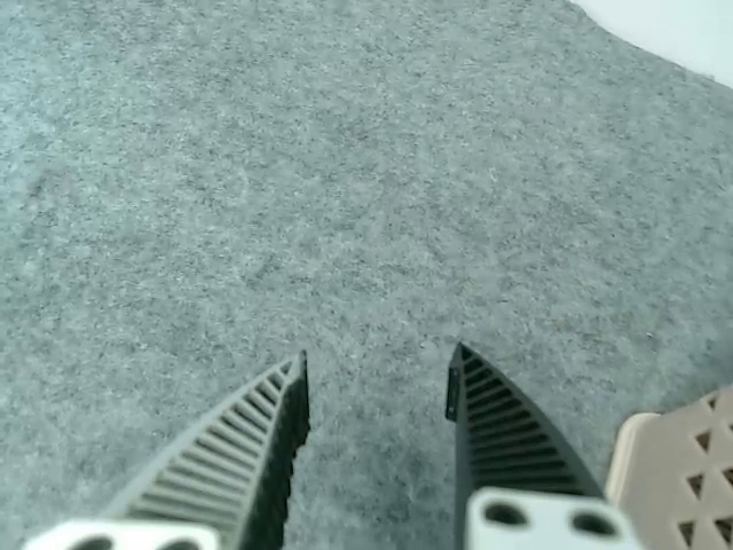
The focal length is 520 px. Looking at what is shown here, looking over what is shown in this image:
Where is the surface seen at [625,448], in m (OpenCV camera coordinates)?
(0.102, 0.067, 0.199)

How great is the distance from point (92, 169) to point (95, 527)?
6.51 inches

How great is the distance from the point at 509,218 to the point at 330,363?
0.107 m

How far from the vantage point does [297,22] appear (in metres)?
0.260

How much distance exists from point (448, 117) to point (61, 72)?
174mm

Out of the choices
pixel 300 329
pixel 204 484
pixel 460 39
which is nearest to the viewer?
pixel 204 484

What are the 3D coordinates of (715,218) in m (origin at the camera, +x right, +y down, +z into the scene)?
(0.177, -0.026, 0.258)

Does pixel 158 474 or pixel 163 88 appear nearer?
pixel 158 474

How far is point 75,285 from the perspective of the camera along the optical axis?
186 mm

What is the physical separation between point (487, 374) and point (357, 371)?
0.263ft

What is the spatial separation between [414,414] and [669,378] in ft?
0.374

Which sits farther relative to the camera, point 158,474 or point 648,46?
point 648,46

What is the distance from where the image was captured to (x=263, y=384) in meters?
0.115

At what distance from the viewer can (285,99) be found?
0.788 ft

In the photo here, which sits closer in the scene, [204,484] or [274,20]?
[204,484]

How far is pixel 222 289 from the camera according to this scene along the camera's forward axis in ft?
0.645

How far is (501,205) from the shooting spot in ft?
0.780

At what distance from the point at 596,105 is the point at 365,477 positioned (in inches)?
8.57

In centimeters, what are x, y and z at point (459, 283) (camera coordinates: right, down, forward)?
(4.3, 0.5, 21.8)

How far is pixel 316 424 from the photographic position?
0.185m

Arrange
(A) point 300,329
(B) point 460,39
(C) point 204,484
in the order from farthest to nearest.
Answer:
(B) point 460,39, (A) point 300,329, (C) point 204,484

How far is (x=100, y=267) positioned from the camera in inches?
7.51

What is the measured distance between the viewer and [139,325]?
0.186 m
